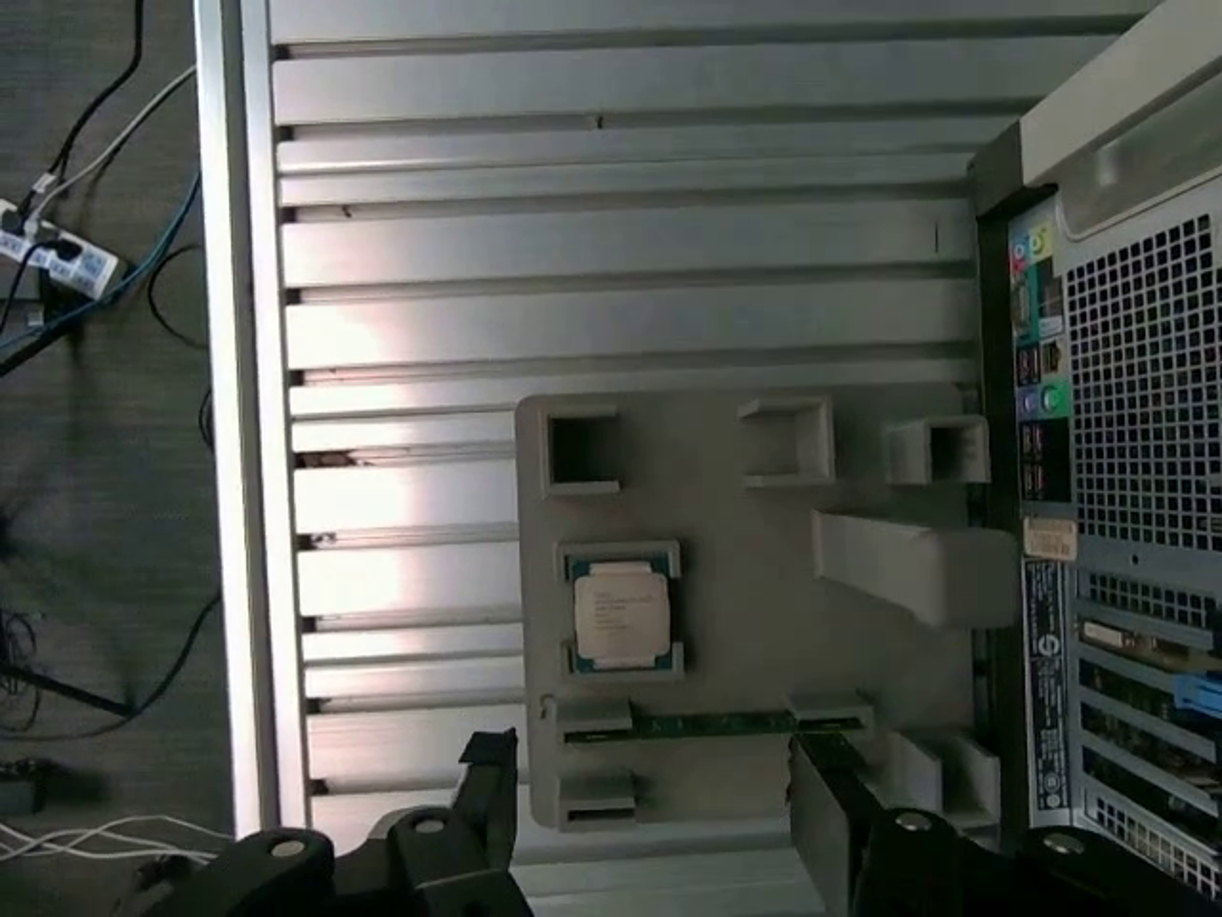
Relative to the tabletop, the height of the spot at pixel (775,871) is 0.000 m.
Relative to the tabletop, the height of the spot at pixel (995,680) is 0.017 m.
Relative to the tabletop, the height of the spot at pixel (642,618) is 0.022 m.
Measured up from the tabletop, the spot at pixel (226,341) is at 0.000 m.
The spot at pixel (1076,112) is 0.091 m above the tabletop.
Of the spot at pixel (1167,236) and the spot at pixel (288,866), the spot at pixel (1167,236) is lower.
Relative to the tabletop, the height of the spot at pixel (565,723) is 0.030 m.
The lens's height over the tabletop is 0.365 m.
